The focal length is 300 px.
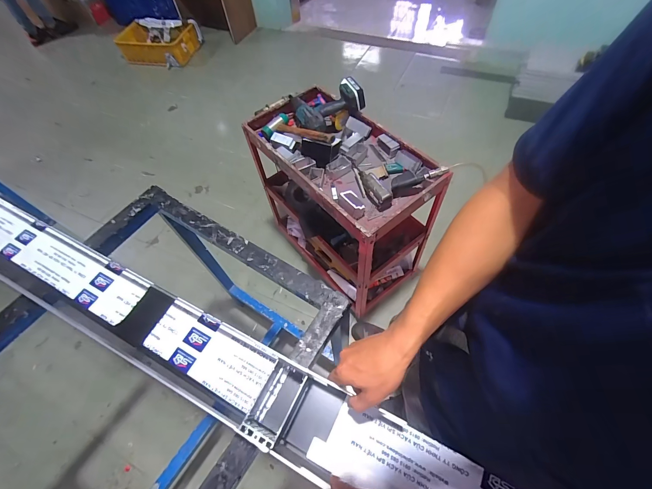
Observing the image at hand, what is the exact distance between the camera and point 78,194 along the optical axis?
1930 millimetres

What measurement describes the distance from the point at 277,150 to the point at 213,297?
90.0 cm

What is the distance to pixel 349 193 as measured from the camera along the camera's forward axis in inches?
35.89

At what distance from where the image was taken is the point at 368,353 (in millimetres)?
388

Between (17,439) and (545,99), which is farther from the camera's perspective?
(545,99)

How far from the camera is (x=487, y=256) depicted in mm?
351

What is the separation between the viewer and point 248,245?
68.6cm

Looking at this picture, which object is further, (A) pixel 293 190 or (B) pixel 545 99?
(B) pixel 545 99

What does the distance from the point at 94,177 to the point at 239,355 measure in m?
2.138

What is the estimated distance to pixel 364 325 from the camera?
135.3 cm

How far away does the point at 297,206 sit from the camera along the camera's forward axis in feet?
4.045

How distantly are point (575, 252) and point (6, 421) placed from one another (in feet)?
6.631

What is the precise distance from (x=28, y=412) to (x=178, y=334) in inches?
54.93

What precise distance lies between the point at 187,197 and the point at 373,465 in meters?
1.840

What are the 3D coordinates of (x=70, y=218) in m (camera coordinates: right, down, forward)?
(-1.573, -0.158, 1.847)

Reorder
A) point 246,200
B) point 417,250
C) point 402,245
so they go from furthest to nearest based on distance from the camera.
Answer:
point 246,200 → point 417,250 → point 402,245

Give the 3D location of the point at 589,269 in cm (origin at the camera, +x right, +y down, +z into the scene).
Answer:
(19.8, 1.8, 22.6)

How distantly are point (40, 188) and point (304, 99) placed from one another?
1.859 m

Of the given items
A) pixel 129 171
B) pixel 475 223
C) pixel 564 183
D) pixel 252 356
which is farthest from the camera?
pixel 129 171

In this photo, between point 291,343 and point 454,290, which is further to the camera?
point 291,343

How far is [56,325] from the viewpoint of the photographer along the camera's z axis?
1.434 meters

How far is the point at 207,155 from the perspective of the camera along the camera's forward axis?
2.068m

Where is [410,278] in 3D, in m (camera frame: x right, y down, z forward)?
(0.395, 0.158, 1.401)
